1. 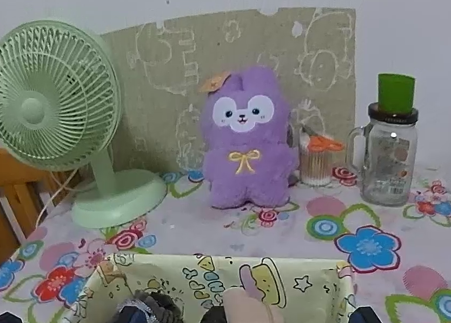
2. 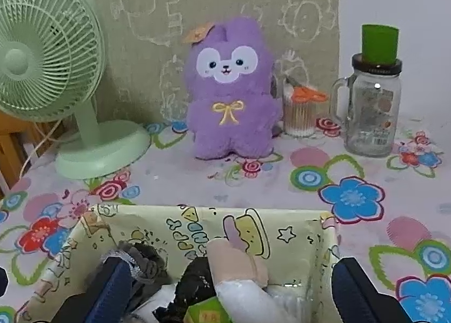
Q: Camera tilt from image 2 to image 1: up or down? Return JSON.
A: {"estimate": "up"}
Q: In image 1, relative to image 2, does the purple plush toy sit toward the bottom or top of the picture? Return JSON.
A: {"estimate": "bottom"}
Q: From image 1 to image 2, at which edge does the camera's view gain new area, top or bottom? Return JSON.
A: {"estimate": "bottom"}
